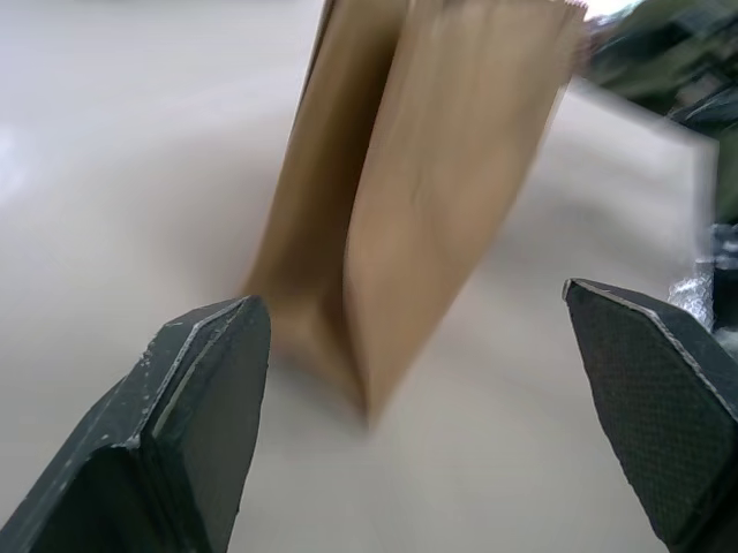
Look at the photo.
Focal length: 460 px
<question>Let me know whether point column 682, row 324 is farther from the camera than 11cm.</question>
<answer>Nope.</answer>
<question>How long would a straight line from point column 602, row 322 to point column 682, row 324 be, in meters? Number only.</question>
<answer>0.017</answer>
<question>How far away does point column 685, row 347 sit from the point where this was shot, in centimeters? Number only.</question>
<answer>6.5</answer>
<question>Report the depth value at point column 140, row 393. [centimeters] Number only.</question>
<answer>6.1</answer>
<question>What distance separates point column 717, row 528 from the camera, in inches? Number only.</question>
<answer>2.5</answer>
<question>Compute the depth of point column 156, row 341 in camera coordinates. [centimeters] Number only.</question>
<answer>7.1</answer>
